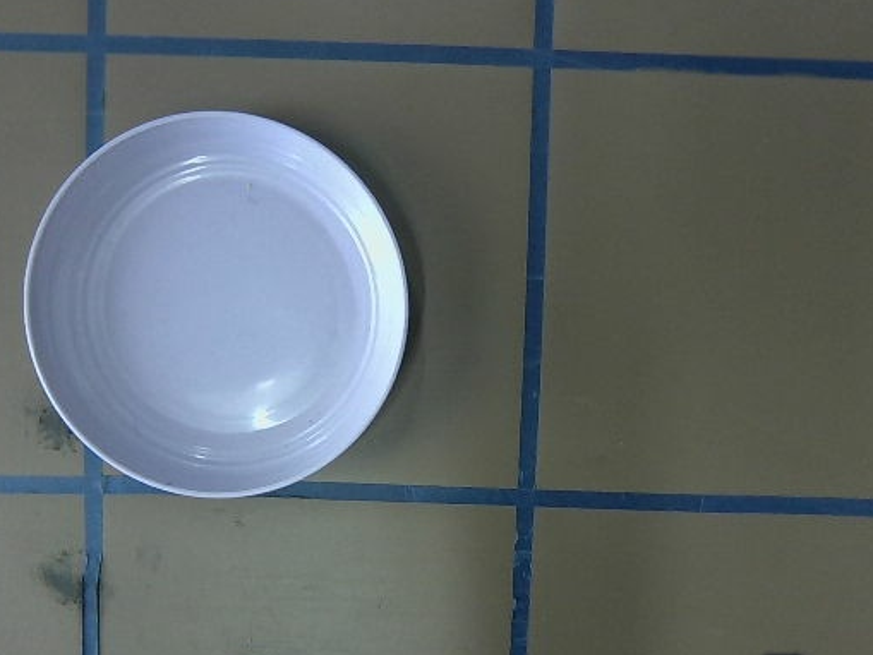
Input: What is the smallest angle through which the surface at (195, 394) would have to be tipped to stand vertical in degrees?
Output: 88°
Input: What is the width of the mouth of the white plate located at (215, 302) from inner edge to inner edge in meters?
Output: 0.188 metres
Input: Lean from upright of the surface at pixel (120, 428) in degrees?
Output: 47°
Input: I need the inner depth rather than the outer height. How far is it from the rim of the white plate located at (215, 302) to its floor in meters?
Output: 0.024 metres
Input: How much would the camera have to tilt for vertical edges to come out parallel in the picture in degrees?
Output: 88°
